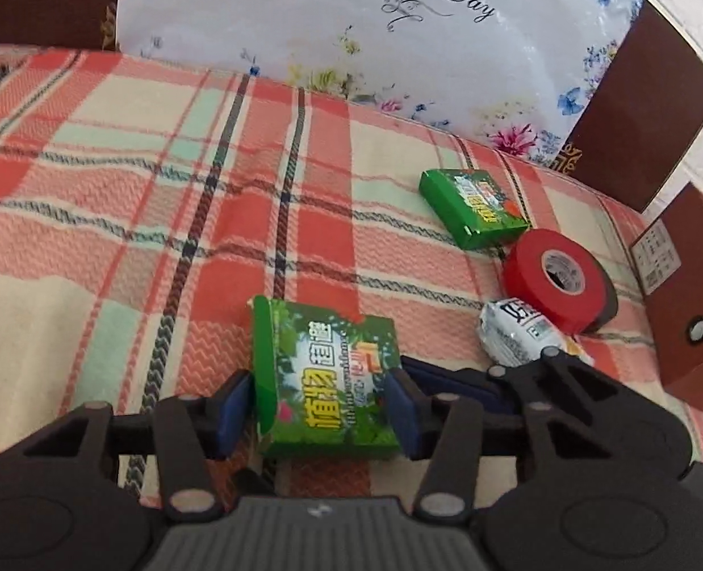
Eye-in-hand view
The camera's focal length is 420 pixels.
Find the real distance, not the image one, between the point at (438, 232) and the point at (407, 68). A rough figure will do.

18 cm

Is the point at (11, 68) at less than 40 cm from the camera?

yes

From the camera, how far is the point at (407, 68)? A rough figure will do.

34 cm

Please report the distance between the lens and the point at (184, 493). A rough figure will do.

6 cm

